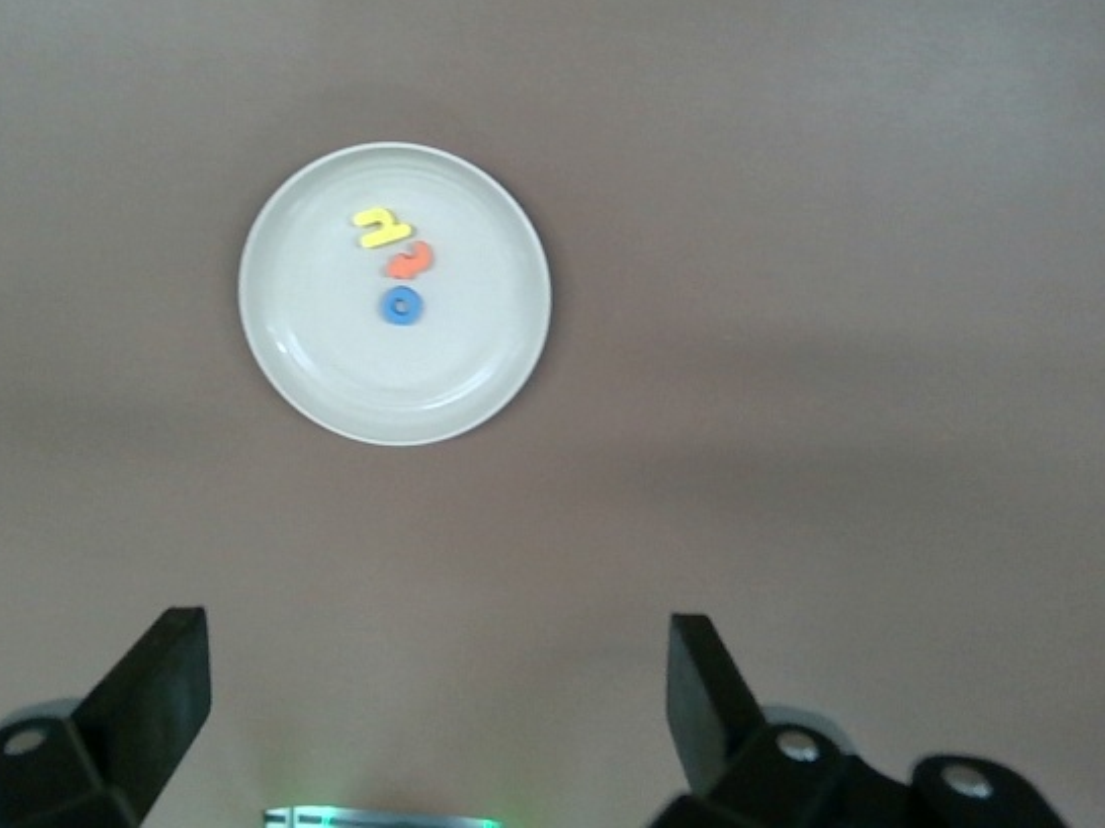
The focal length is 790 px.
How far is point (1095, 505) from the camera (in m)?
0.571
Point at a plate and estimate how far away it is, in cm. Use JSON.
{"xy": [395, 276], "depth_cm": 51.6}
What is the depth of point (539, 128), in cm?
50.0
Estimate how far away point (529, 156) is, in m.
0.504
